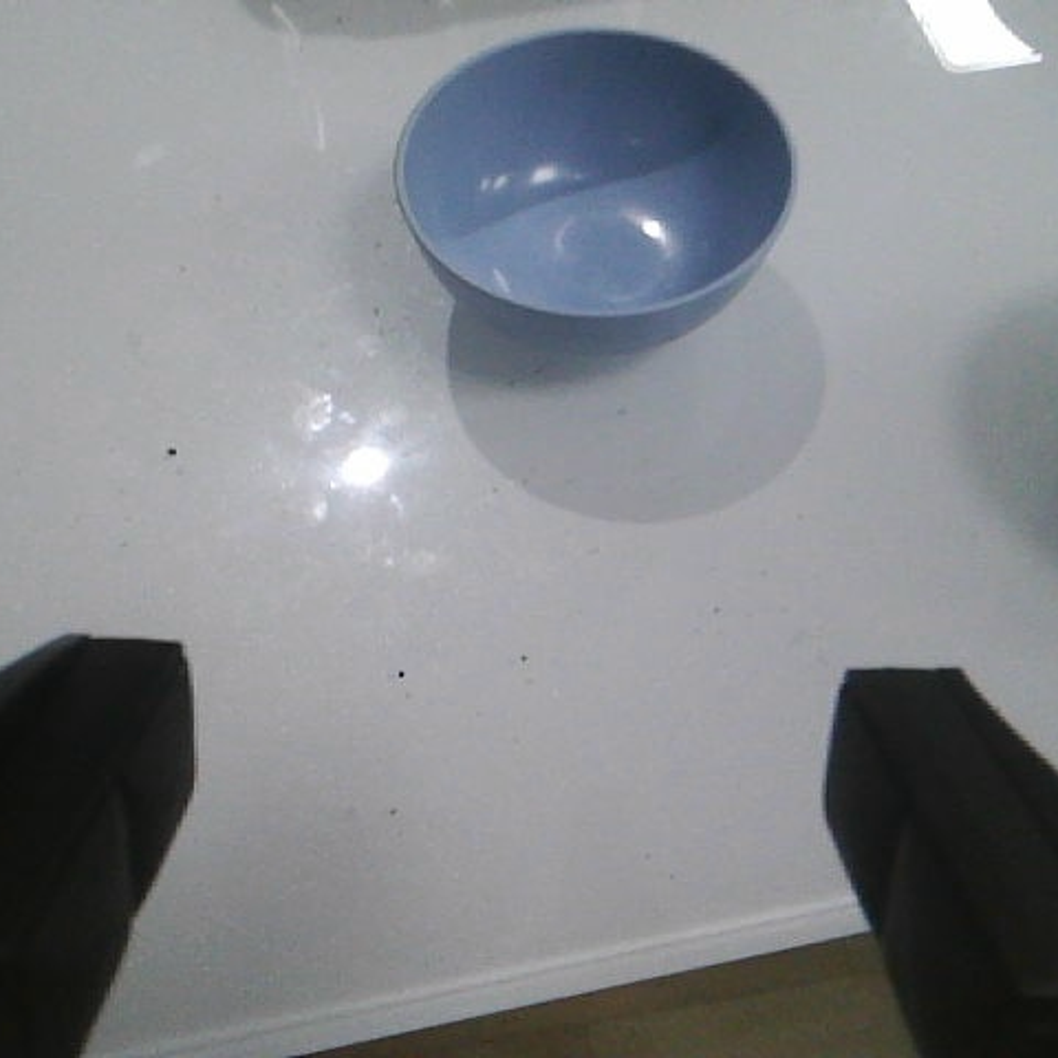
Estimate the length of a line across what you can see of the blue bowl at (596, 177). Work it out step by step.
Real span ~ 13.1 cm
Edge pixels: (398, 165), (783, 210)
Span in pixels = sqrt((783 - 398)**2 + (210 - 165)**2) = 388 px
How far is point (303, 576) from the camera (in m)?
0.35
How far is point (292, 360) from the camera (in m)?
0.40
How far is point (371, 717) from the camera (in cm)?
32.8
